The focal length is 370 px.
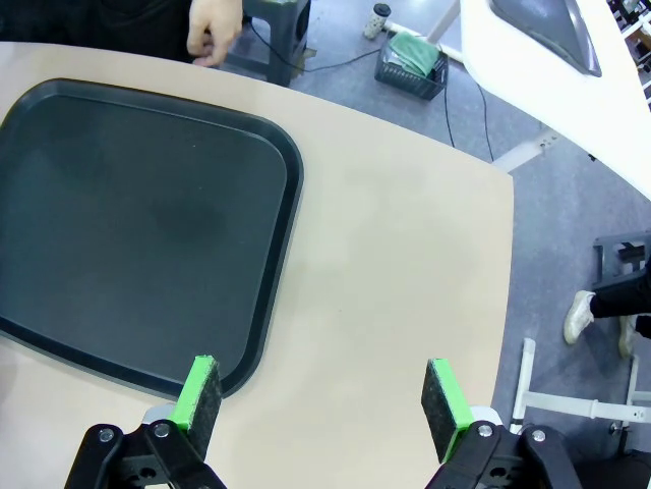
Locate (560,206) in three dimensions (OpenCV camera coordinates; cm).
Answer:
(107.1, -21.0, 143.8)

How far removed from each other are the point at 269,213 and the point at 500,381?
4.095 feet

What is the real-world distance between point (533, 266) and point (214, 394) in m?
1.505

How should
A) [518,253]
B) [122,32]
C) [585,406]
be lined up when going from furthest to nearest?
[518,253], [585,406], [122,32]

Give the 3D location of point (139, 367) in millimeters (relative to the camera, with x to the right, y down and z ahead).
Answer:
(-159, 98, 277)

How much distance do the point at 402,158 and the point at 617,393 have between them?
1878 millimetres

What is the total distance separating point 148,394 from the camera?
0.907 feet

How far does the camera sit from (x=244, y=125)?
1.107 feet

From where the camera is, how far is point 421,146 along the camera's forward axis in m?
0.388

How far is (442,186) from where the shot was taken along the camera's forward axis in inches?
15.11

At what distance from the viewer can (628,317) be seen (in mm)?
1324

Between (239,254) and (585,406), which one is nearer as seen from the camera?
(239,254)

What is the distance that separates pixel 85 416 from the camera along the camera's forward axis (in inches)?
10.15

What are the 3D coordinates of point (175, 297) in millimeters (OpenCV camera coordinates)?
(-129, 39, 296)

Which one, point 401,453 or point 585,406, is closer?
point 401,453

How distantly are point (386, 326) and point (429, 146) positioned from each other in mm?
204

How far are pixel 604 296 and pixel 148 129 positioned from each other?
163.4cm

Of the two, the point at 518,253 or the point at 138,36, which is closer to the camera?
the point at 138,36

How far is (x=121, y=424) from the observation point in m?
0.265

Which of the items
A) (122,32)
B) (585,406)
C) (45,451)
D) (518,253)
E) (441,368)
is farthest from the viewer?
(518,253)

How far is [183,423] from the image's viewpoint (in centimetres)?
8.9

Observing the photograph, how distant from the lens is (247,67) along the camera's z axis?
1.193m

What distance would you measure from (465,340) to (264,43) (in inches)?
51.72
